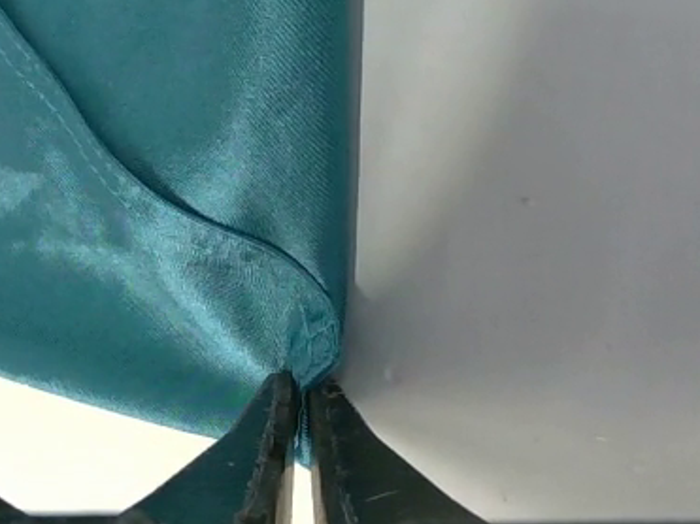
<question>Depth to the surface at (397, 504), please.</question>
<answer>8.0 cm</answer>
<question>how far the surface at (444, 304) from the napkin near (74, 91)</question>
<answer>8.8 cm</answer>
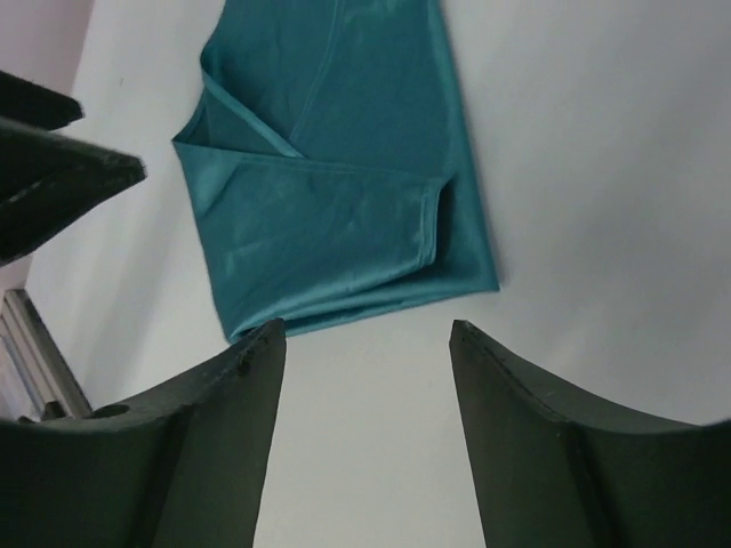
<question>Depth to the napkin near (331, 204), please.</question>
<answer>28.6 cm</answer>
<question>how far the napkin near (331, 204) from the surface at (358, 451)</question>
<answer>16.1 cm</answer>
